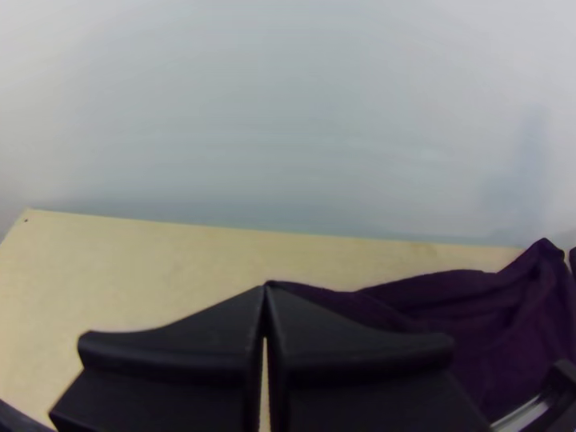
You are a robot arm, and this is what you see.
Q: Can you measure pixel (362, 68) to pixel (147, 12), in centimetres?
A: 21.9 centimetres or so.
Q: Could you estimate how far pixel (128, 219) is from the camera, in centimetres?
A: Approximately 30.8 centimetres.
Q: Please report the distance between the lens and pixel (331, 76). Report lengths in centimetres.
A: Pixel (331, 76) sits about 24.6 centimetres away.
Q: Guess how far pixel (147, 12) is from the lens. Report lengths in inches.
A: Roughly 7.3 inches.
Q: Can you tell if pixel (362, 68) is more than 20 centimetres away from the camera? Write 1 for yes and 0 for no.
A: 1
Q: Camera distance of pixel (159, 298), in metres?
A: Its depth is about 0.234 metres.
